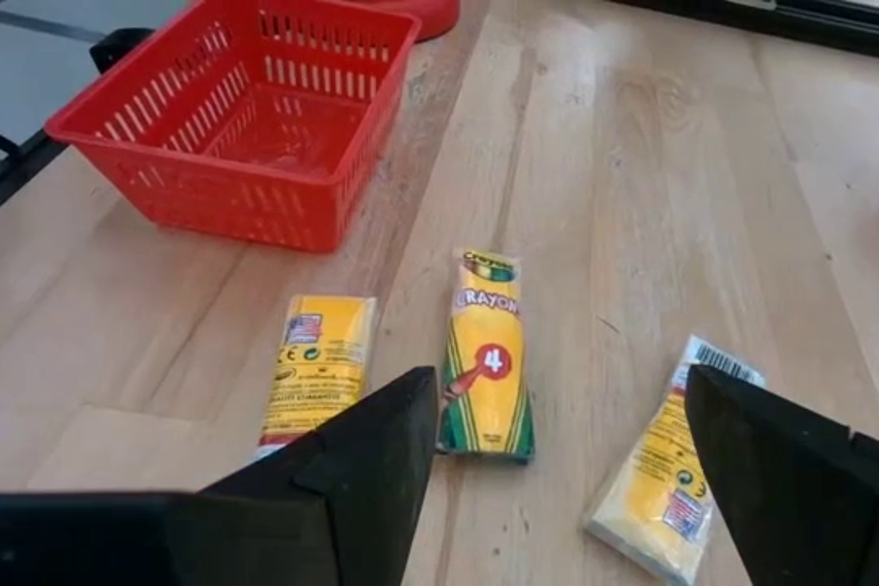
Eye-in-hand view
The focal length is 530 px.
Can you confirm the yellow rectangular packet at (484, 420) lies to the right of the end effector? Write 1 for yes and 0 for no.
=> 0
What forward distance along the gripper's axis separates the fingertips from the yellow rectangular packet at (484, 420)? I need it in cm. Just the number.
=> 6.8
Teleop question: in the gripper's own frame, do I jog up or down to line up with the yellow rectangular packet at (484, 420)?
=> down
